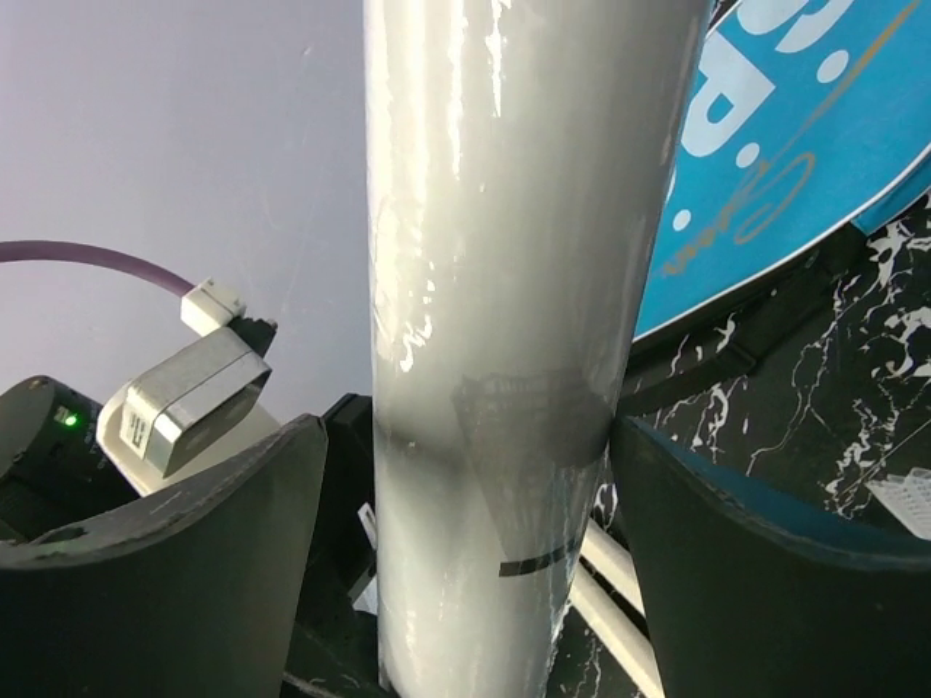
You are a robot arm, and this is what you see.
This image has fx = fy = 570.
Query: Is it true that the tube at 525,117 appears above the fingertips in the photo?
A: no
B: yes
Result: B: yes
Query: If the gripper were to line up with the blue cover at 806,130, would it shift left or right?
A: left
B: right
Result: B: right
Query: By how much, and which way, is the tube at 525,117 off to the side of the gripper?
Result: right 0.011 m
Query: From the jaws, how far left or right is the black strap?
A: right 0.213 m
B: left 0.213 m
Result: A: right 0.213 m
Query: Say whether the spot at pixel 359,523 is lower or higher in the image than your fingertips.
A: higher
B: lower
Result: B: lower
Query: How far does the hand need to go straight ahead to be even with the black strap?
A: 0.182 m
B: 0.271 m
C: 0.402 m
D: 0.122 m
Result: A: 0.182 m
